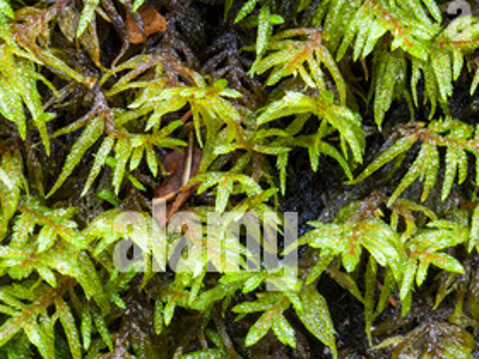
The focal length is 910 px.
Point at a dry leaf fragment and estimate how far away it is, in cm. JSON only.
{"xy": [177, 183], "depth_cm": 19.0}
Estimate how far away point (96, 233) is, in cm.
18.0
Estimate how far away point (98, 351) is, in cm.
19.4
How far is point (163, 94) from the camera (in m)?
0.175
